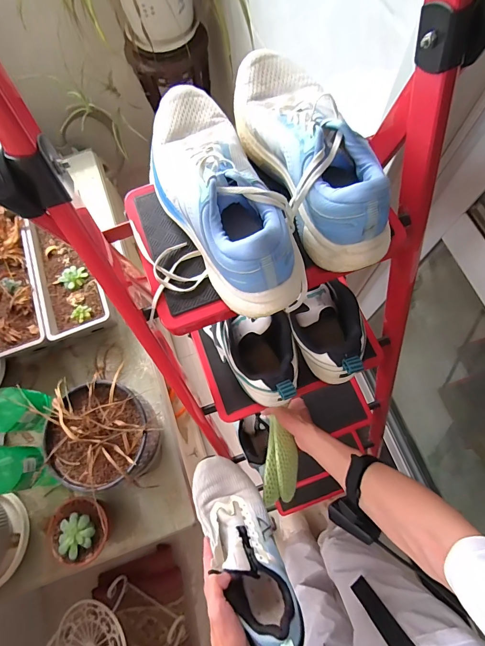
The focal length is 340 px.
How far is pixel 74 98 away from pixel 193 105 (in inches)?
36.15

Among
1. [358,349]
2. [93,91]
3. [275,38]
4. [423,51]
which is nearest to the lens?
[423,51]

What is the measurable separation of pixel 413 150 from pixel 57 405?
832 mm

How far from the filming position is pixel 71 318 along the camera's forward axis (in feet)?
3.105

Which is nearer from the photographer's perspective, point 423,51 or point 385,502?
point 423,51

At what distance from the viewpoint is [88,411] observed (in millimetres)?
784

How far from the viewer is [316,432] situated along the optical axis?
56.5cm

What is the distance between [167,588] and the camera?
115.6 cm

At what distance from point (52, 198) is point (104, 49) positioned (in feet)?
3.748

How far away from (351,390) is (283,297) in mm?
505

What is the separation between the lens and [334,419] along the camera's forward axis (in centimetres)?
79.3

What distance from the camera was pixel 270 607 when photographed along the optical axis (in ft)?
1.580

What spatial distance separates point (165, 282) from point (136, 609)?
125.5 cm

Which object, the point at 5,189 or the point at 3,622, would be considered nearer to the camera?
the point at 5,189

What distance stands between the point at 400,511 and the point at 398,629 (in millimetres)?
265

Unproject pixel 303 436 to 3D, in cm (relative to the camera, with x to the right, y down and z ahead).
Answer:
(10.7, 19.9, 59.1)

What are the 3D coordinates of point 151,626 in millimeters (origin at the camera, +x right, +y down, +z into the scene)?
(-293, 976, 1085)

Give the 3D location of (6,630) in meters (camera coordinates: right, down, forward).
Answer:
(-0.668, 0.874, 0.958)

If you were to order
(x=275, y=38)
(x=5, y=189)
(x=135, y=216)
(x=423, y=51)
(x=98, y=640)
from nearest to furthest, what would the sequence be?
1. (x=5, y=189)
2. (x=423, y=51)
3. (x=135, y=216)
4. (x=275, y=38)
5. (x=98, y=640)

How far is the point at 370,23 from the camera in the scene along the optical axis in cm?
46.6

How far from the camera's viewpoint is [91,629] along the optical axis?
861 millimetres

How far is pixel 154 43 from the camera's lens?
0.965m

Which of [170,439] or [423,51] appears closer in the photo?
[423,51]
